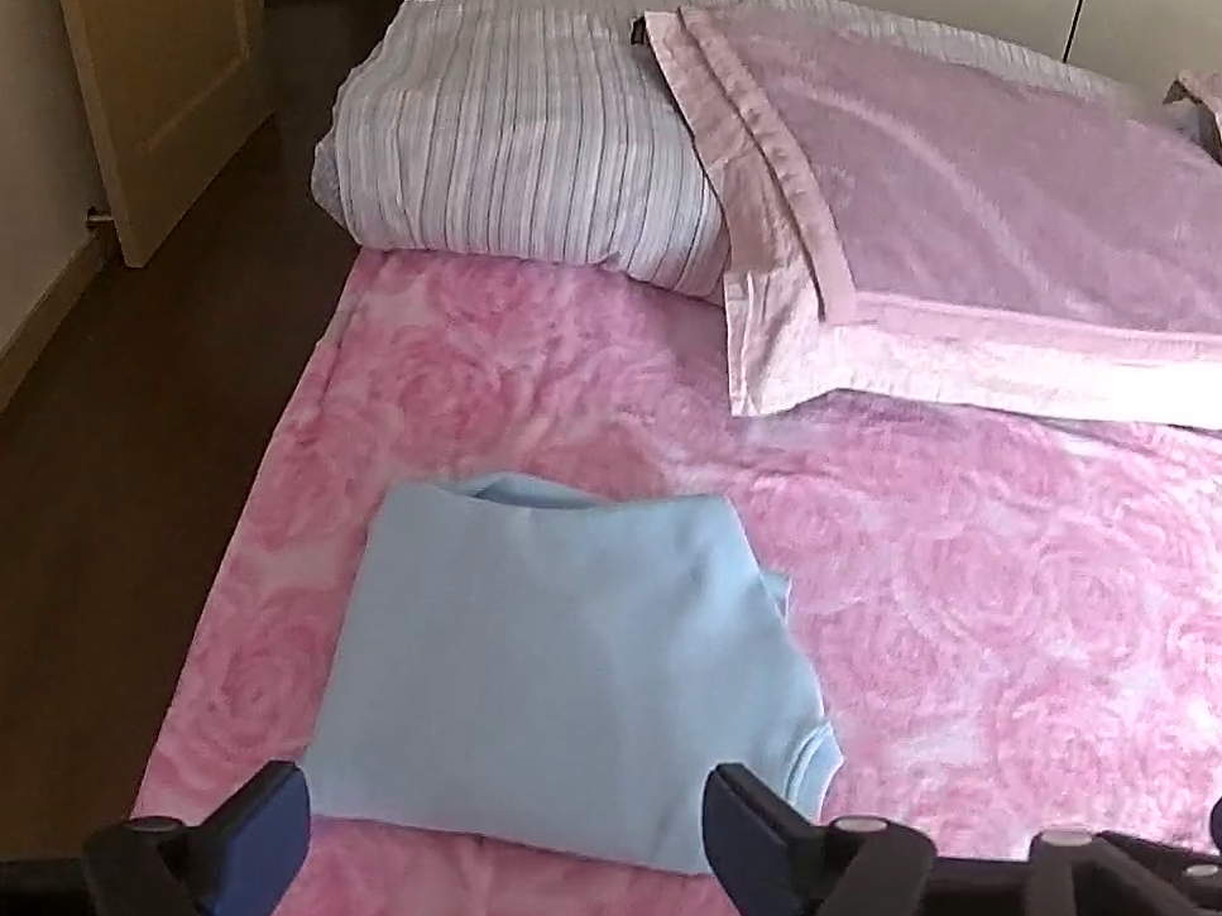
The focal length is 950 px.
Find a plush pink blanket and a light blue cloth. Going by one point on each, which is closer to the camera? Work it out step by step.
Plush pink blanket: pixel (1041, 626), depth ≈ 58.9 cm
Light blue cloth: pixel (550, 660), depth ≈ 51.3 cm
Compare the depths: 51.3 < 58.9
Closer: light blue cloth
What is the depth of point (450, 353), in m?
0.724
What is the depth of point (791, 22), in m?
0.803
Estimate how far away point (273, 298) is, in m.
1.705
